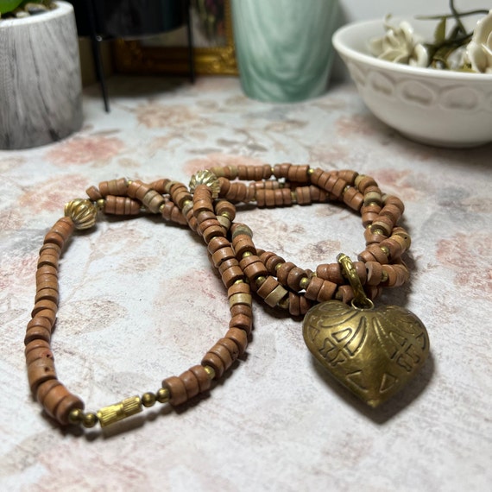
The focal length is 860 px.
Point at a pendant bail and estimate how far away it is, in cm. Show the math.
Position in the image: (354, 283)
Opposite edges: (341, 253), (366, 308)
Apparent size = sqrt((366 - 341)^2 + (308 - 253)^2) = 60 px
Real size: about 2.2 cm
Distance = focal length * real size / apparent size = 860 * 2.2 / 60 = 31.5 cm
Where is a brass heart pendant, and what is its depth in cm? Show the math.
Position in the image: (367, 347)
Opposite edges: (303, 325), (422, 364)
Apparent size = sqrt((422 - 303)^2 + (364 - 325)^2) = 125 px
Real size: about 4.2 cm
Distance = focal length * real size / apparent size = 860 * 4.2 / 125 = 28.9 cm
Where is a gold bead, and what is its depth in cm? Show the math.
Position in the image: (81, 212)
Opposite edges: (67, 203), (95, 223)
Apparent size = sqrt((95 - 67)^2 + (223 - 203)^2) = 34 px
Real size: about 1.5 cm
Distance = focal length * real size / apparent size = 860 * 1.5 / 34 = 37.9 cm
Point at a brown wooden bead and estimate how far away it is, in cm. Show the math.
Position in the image: (41, 372)
Opposite edges: (29, 385), (51, 358)
Apparent size = sqrt((51 - 29)^2 + (385 - 358)^2) = 35 px
Real size: about 1.2 cm
Distance = focal length * real size / apparent size = 860 * 1.2 / 35 = 29.5 cm
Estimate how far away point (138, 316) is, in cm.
32.6
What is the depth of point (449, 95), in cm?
38.6
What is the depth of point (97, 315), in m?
0.327
